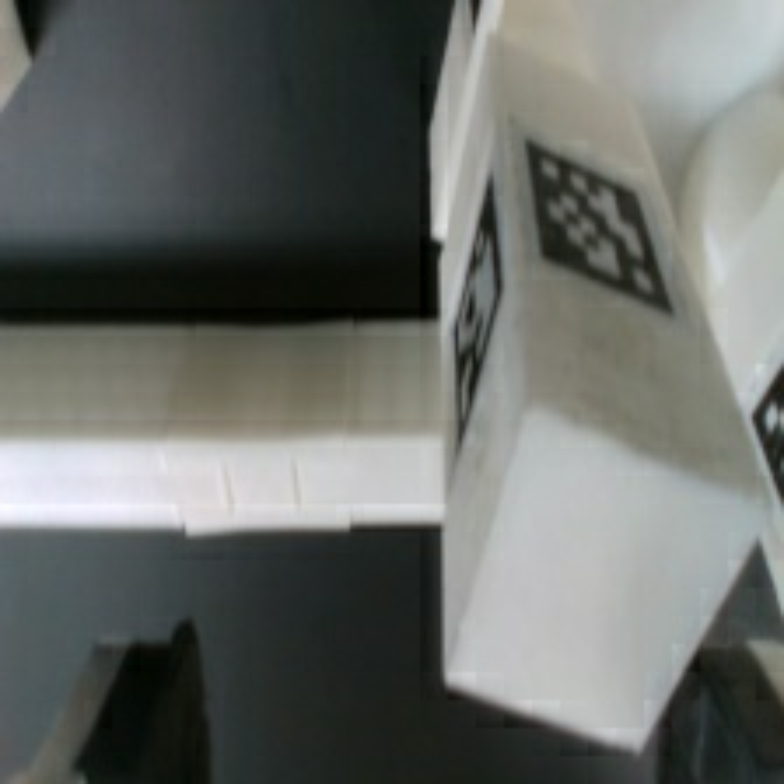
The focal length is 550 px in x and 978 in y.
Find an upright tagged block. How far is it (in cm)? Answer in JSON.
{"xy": [579, 351], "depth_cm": 6.8}
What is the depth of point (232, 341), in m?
0.173
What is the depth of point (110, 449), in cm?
15.6
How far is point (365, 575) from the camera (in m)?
0.224
